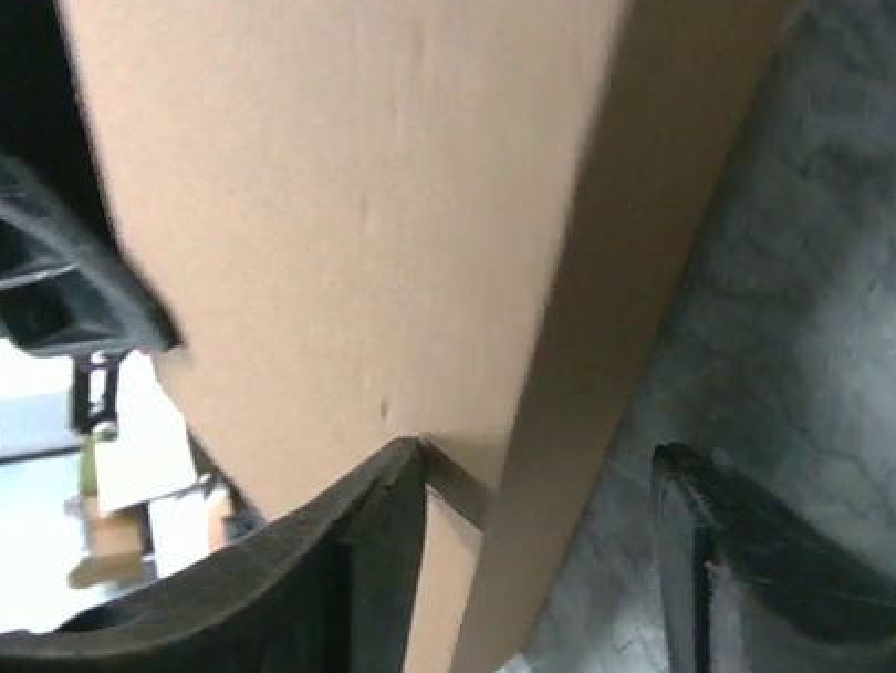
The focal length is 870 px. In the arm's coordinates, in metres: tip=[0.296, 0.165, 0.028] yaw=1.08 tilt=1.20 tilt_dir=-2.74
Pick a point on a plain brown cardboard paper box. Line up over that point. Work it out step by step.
Plain brown cardboard paper box: pixel (417, 83)
Going straight down, the gripper lands at: (556, 450)
Error right in the image ≈ 0.019 m (measured parallel to the ground, though from here the point appears left of the landing spot)
Error up in the image ≈ 0.059 m
Image right, in the arm's axes = (cos(yaw), sin(yaw)) = (cos(1.08), sin(1.08)) = (0.471, 0.882)
Image up, in the arm's axes = (-sin(yaw), cos(yaw)) = (-0.882, 0.471)
Move = error right × image right + error up × image up = 0.019 × (0.471, 0.882) + 0.059 × (-0.882, 0.471) = (-0.043, 0.045) m
New position = tip + move = (0.296, 0.165) + (-0.043, 0.045) = (0.253, 0.210) m
Distance to move = √((-0.043)² + 0.045²) = 0.062 m
Lined up before the move (within 0.02 m)? 0.062 ≥ 0.02, so no
